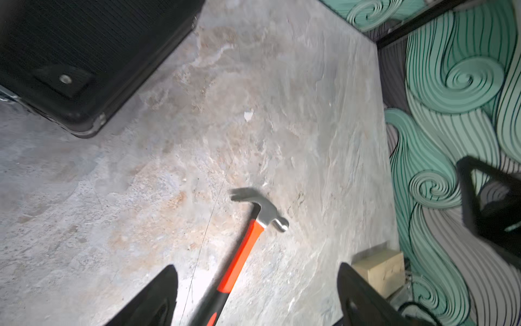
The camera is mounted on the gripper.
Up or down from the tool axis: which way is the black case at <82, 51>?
up

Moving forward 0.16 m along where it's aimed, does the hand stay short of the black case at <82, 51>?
no

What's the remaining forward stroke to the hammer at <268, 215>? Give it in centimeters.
16.3

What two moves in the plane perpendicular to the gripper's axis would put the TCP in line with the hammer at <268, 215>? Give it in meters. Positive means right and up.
[0.019, -0.108]

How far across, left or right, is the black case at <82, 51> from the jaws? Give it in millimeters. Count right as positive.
-151

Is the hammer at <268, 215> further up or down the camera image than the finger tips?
up

